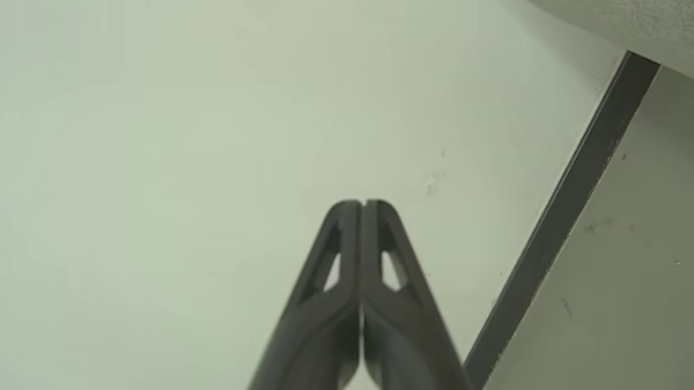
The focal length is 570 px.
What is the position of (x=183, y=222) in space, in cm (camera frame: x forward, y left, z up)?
(66.7, 18.8, -3.2)

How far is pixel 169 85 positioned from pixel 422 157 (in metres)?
0.29

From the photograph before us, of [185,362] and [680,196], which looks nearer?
[680,196]

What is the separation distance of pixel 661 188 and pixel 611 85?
0.14 meters

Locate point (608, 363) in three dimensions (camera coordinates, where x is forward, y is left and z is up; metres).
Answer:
(0.670, -0.320, -0.206)

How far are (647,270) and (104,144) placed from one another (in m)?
0.62

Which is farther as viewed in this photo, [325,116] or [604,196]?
[604,196]

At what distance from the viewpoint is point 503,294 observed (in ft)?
2.69

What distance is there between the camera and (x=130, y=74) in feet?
1.88

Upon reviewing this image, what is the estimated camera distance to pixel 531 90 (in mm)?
659

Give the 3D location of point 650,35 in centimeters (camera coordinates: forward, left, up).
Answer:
(28.1, -15.5, 8.2)

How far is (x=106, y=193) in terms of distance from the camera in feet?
2.08

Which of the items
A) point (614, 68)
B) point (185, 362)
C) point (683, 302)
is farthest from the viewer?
point (185, 362)

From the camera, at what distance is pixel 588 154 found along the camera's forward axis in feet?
2.36

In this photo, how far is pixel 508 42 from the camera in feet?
2.04

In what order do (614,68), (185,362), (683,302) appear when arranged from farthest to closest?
(185,362) > (614,68) > (683,302)

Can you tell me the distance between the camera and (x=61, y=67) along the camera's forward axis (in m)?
0.56

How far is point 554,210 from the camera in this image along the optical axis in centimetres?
75.5

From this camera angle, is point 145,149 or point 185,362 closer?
point 145,149

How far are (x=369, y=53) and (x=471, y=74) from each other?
0.398 feet

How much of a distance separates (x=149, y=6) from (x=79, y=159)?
17.9cm

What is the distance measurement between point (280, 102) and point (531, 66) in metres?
0.29

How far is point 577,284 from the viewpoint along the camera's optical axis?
752 millimetres
